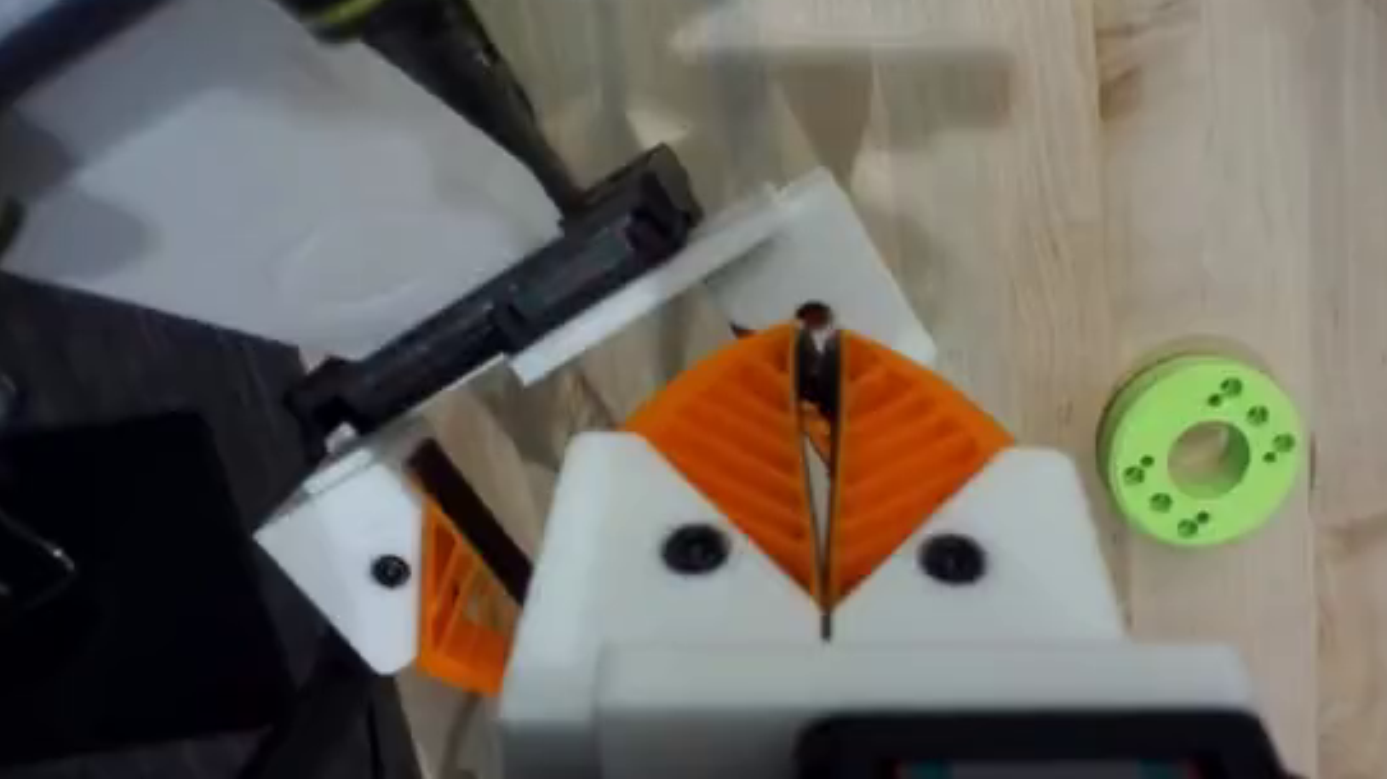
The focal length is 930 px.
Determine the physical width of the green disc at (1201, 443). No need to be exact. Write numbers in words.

nine centimetres

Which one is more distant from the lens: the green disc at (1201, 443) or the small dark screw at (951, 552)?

the green disc

